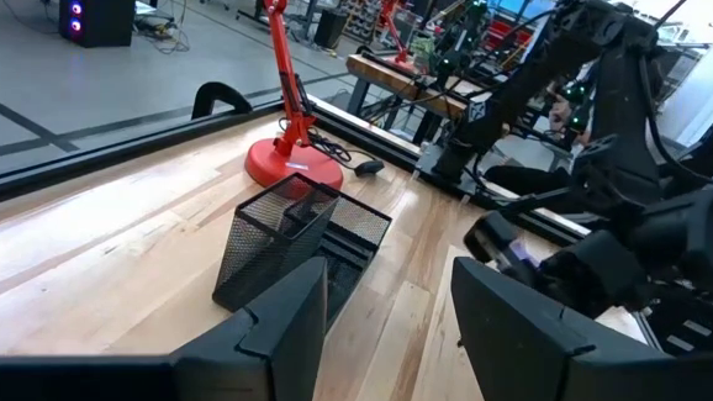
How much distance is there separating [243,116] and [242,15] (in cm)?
552.4

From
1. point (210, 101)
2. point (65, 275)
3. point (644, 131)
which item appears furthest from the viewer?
point (210, 101)

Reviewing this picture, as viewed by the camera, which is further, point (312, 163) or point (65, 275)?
point (312, 163)

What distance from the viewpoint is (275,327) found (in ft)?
0.218

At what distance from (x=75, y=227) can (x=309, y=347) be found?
0.381 meters

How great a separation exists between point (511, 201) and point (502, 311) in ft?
2.455

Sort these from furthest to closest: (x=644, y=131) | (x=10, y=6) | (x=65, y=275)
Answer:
(x=10, y=6)
(x=644, y=131)
(x=65, y=275)

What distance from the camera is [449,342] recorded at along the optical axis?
420mm

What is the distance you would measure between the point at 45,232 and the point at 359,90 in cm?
160.7

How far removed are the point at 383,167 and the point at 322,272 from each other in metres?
0.634

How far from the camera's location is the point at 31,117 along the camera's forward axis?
197.3cm

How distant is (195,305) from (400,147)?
0.601m

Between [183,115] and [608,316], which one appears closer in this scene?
[608,316]

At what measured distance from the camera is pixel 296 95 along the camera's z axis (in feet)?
1.879

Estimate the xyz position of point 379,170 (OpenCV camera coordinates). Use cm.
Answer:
(4.2, -5.5, 74.8)

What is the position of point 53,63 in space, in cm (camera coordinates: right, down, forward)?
(-193.0, -87.3, 254.6)

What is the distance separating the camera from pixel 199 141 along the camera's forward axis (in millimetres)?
594

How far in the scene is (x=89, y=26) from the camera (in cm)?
289.8

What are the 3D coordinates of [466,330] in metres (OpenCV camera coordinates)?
(0.027, 0.031, 0.095)

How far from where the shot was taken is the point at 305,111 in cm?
57.8

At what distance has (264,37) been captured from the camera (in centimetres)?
530.1

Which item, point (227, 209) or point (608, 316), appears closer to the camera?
point (227, 209)

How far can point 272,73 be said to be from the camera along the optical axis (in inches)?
159.98
